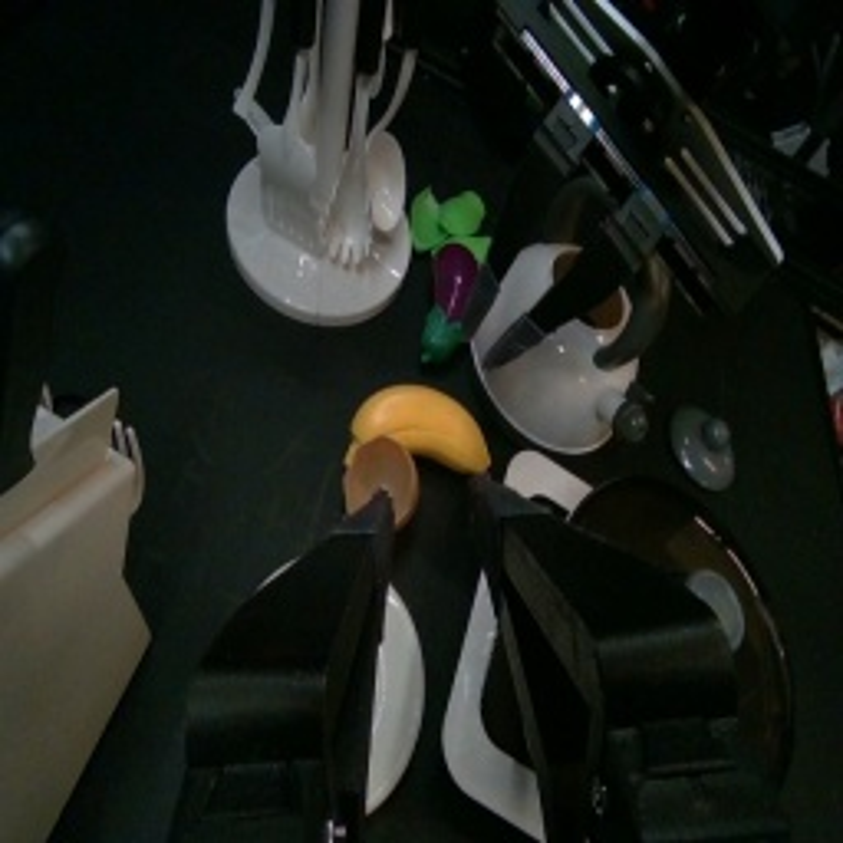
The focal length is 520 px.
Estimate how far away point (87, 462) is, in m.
0.160
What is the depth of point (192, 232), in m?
0.344
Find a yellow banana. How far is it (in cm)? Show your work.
Position in the image: (429, 423)
Endpoints: (359, 409), (484, 439)
Apparent size = √((484 − 359)² + (439 − 409)²) = 129 px
True size ≈ 7.7 cm
Depth = focal length × true size / apparent size = 520 × 7.7 / 129 = 31.0 cm
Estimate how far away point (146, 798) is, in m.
0.221
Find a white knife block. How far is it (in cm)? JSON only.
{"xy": [74, 637], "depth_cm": 17.6}
